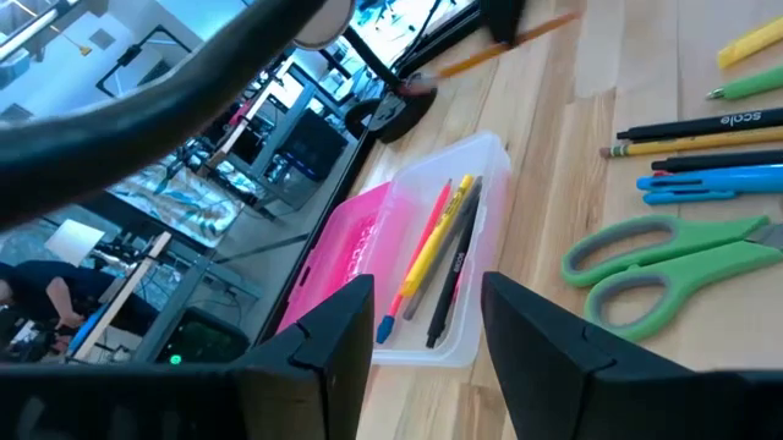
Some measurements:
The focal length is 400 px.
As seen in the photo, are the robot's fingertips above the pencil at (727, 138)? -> no
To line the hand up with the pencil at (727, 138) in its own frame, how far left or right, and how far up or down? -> right: 187 mm / up: 24 mm
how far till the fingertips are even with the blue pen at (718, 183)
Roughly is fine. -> 115 mm
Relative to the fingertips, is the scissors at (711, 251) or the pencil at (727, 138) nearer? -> the scissors
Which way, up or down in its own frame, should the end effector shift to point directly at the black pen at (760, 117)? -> up
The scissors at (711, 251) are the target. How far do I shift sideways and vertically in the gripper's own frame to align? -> right: 151 mm / down: 26 mm
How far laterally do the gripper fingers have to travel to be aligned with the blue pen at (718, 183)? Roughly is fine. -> right: 168 mm
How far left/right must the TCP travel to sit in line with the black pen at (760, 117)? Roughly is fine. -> right: 197 mm
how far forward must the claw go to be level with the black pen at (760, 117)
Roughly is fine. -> 134 mm
